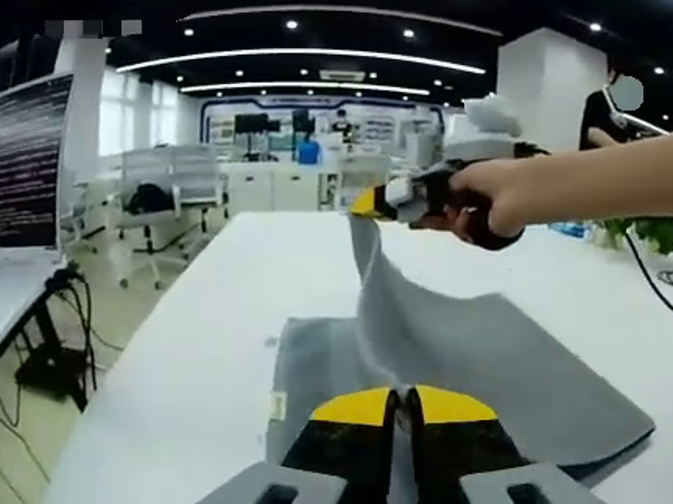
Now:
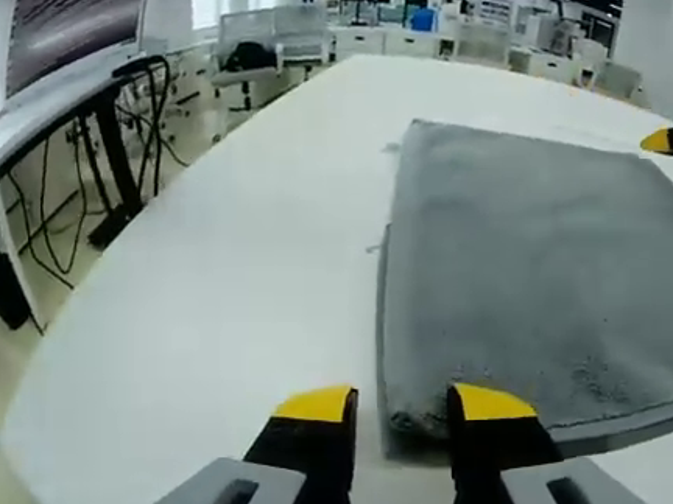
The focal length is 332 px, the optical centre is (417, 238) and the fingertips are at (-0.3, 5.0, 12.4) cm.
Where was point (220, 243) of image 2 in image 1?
[157, 441]
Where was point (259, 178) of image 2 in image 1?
[174, 381]
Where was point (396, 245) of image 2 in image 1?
[275, 431]
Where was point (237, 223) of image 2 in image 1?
[166, 424]
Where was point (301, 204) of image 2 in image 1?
[208, 404]
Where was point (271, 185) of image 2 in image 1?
[184, 389]
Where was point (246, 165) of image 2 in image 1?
[160, 367]
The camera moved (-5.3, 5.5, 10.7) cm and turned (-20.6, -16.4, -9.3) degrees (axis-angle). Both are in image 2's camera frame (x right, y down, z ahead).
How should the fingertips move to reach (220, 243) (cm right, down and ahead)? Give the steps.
Match in image 1: (157, 441)
Lens distortion: too large to triangulate
Depth ≈ 19.5 cm
Right of the camera ≈ -13.3 cm
Down from the camera ≈ 0.3 cm
From the fingertips = (right, down, depth) - fingertips = (-13.3, 0.3, 19.5) - (-0.3, 5.0, 12.4) = (-13.0, -4.7, 7.1) cm
Between the fingers? no
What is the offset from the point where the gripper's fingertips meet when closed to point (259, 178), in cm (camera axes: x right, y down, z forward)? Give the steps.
Match in image 1: (174, 381)
Lens distortion: too large to triangulate
Depth ≈ 26.5 cm
Right of the camera ≈ -13.9 cm
Down from the camera ≈ -5.3 cm
From the fingertips = (right, down, depth) - fingertips = (-13.9, -5.3, 26.5) - (-0.3, 5.0, 12.4) = (-13.6, -10.3, 14.1) cm
Between the fingers? no
